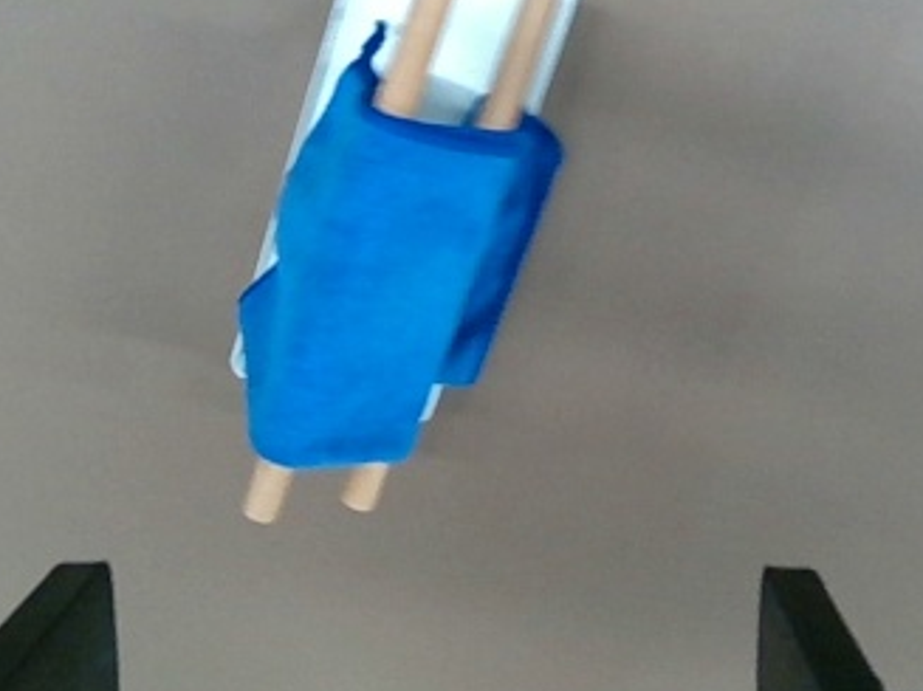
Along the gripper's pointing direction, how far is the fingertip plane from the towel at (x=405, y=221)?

261 millimeters

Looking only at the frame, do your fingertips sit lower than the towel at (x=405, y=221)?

yes

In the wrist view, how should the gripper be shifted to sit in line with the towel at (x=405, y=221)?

left: 29 millimeters / up: 39 millimeters

